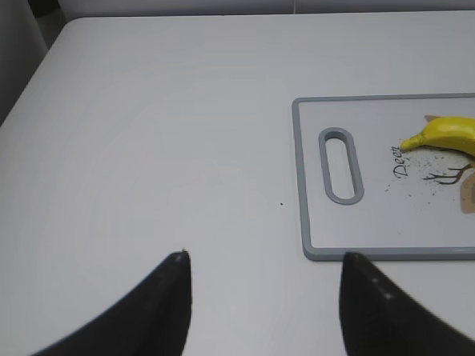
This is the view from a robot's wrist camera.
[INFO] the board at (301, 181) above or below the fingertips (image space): above
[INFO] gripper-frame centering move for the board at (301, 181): right: 2 inches, down: 3 inches
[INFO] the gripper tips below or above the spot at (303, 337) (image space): above
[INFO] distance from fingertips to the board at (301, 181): 12 inches
